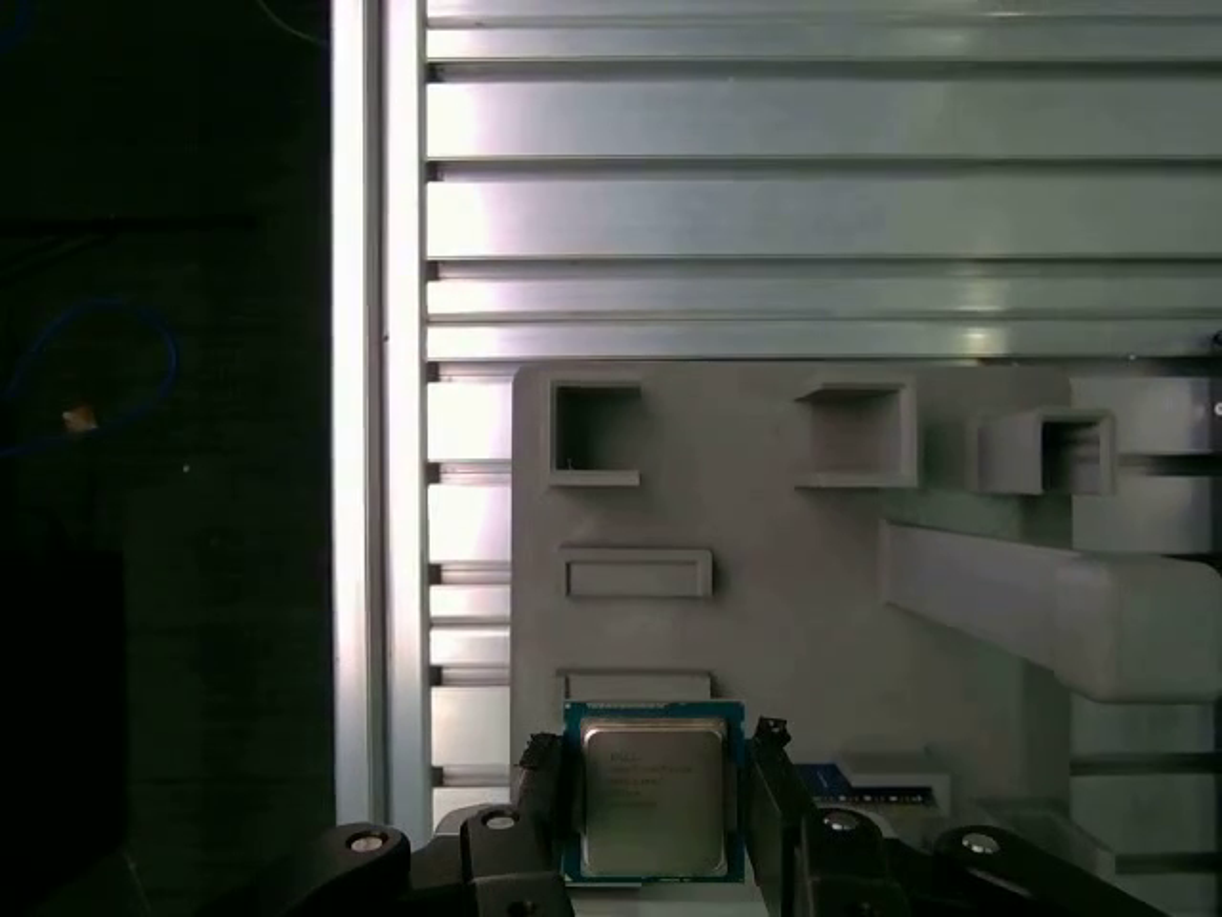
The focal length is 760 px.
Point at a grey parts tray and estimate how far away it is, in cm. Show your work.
Location: (701, 505)
Endpoints: (788, 722), (795, 364)
Apparent size = √((795 - 788)² + (722 - 364)²) = 358 px
True size ≈ 13.8 cm
Depth = focal length · true size / apparent size = 760 · 13.8 / 358 = 29.3 cm
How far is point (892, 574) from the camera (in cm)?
28.4
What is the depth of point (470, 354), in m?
0.301
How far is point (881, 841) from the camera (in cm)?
10.3
